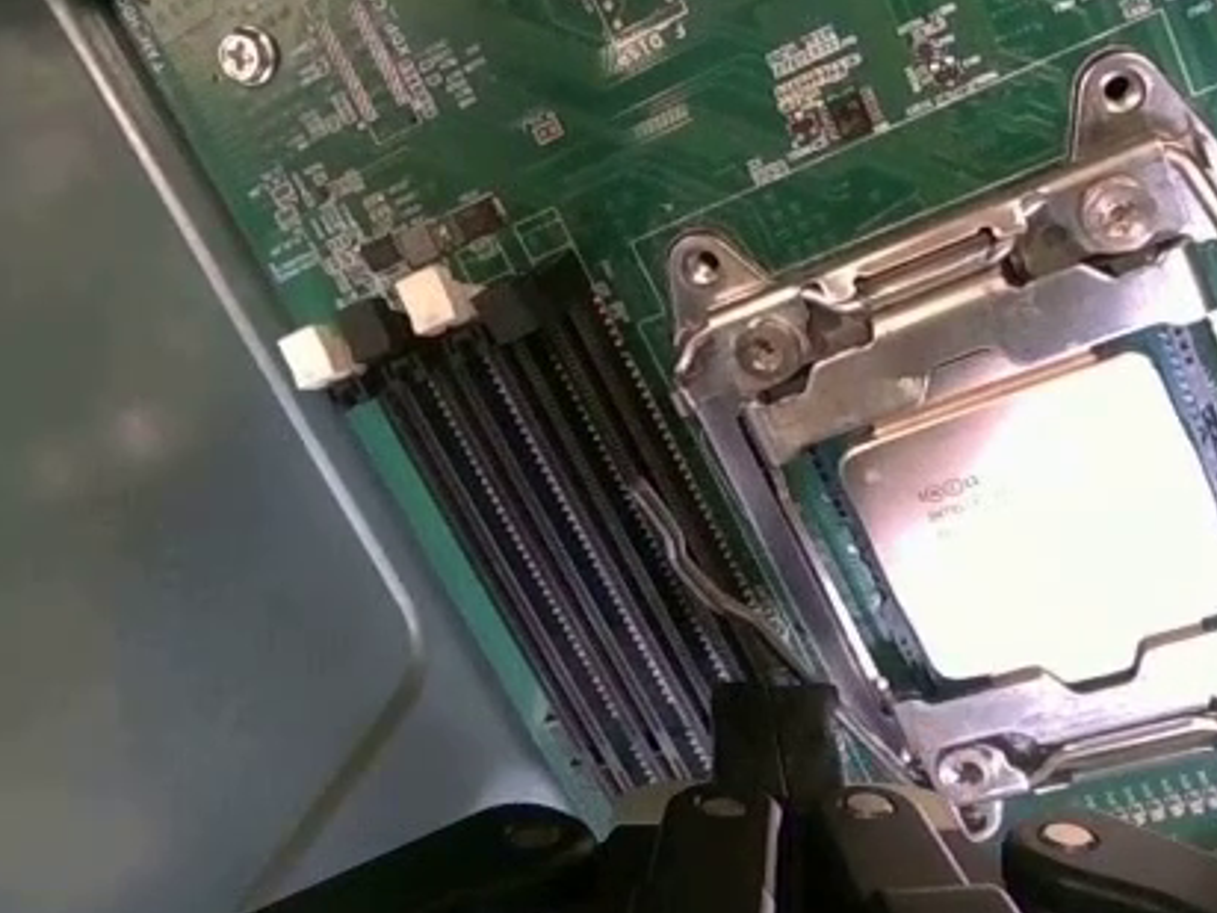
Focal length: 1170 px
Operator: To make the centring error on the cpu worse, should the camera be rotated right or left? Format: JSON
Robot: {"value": "left"}
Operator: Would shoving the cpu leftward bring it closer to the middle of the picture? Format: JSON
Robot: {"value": "yes"}
